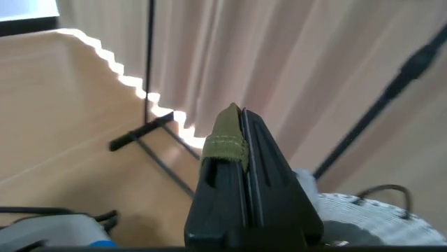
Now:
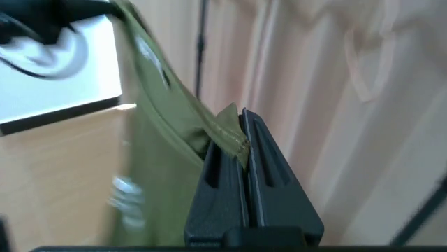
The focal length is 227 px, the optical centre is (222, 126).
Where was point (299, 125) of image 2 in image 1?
[262, 51]
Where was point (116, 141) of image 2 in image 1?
[58, 68]
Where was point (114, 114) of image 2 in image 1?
[52, 38]
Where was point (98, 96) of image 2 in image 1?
[30, 14]
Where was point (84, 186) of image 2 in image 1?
[21, 115]
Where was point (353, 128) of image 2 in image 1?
[313, 54]
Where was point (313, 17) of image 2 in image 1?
out of view
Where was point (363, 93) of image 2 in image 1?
[328, 15]
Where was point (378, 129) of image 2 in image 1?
[336, 55]
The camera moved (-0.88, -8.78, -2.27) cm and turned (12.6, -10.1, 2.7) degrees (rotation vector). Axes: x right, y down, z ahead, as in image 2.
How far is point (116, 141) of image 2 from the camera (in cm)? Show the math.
Match in image 1: (58, 68)
Lens distortion: small
Without the rotation = (58, 68) rotated by (-12.6, 10.1, -2.7) degrees = (115, 128)
Parallax in y = 128 - 141 = -13 px
Pixels from centre = 128 - 126 = 2 px
Depth = (focal length · move down - pixels from centre · move ahead) / parallax = (227 · (-8.78) - 2 · (-2.27)) / (-13) = (-1993.06 - (-4.54)) / (-13) = -1988.52 / (-13) = 153.0 cm
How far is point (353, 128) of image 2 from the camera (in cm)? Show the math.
Match in image 1: (313, 54)
Lens distortion: small
Without the rotation = (313, 54) rotated by (-12.6, 10.1, -2.7) degrees = (355, 97)
Parallax in y = 97 - 128 = -31 px
Pixels from centre = 97 - 126 = -29 px
Depth = (focal length · move down - pixels from centre · move ahead) / parallax = (227 · (-8.78) - (-29) · (-2.27)) / (-31) = (-1993.06 - 65.83) / (-31) = -2058.89 / (-31) = 66.4 cm
